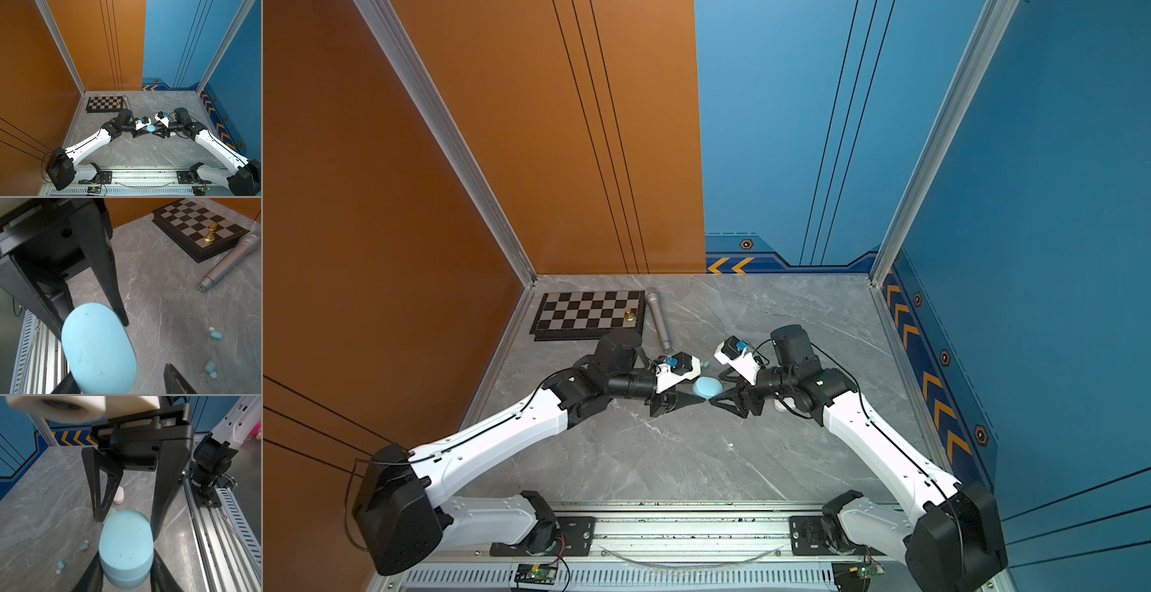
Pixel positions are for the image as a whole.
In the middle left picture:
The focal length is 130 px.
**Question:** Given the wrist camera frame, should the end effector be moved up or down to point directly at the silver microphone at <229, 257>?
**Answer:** Up

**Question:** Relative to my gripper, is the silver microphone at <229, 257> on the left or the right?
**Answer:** Right

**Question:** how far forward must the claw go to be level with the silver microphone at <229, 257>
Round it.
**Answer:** Approximately 11 in

